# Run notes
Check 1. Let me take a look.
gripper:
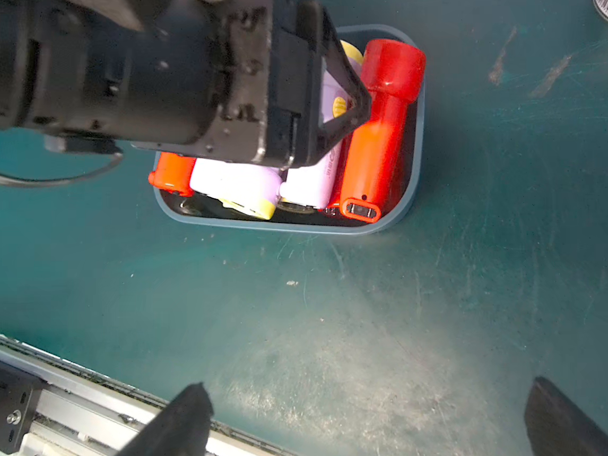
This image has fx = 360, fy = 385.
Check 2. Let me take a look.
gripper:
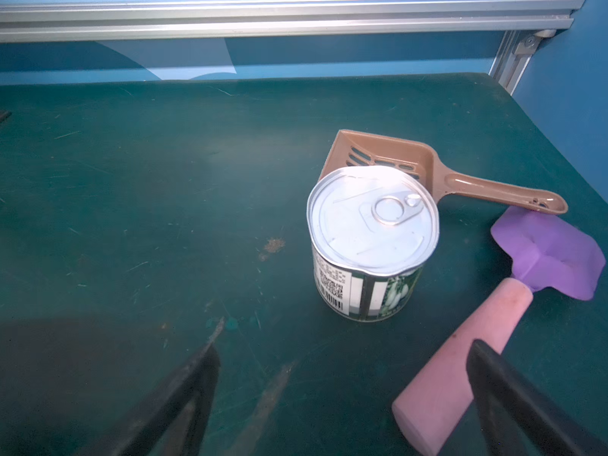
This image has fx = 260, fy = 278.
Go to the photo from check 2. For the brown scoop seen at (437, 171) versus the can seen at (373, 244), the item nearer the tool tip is the can.
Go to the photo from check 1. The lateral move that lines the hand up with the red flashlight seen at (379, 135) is 1.5 centimetres right.
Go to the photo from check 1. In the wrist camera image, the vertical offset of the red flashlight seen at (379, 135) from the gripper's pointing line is 1.5 centimetres up.
